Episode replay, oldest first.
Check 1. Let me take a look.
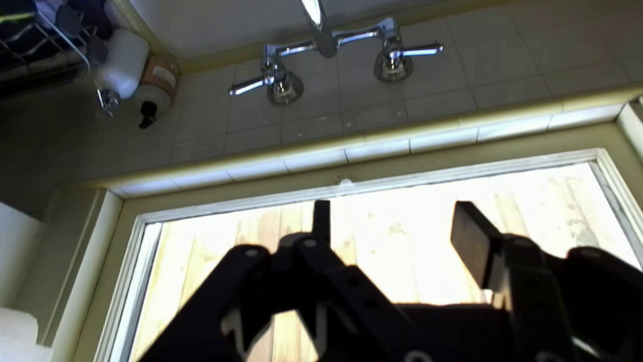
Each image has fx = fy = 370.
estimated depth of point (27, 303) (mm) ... 613
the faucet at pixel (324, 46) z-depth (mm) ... 637
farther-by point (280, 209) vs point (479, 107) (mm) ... 101
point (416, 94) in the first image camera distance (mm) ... 618
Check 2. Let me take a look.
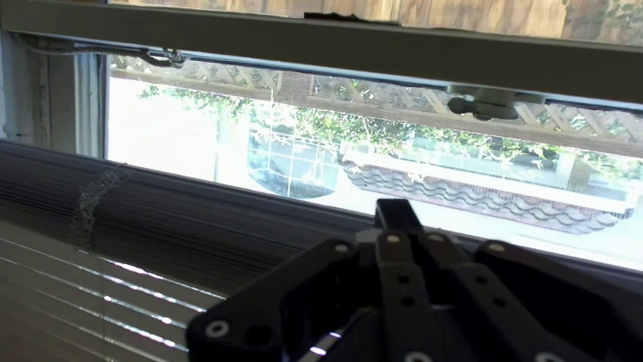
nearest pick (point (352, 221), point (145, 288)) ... point (352, 221)
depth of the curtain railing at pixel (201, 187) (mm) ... 286
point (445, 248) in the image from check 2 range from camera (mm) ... 123
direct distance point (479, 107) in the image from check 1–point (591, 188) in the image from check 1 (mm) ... 205
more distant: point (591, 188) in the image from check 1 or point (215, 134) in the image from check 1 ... point (215, 134) in the image from check 1
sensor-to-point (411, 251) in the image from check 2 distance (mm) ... 122
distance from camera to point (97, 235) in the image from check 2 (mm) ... 294
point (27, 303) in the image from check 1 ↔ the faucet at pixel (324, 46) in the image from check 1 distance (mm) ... 659
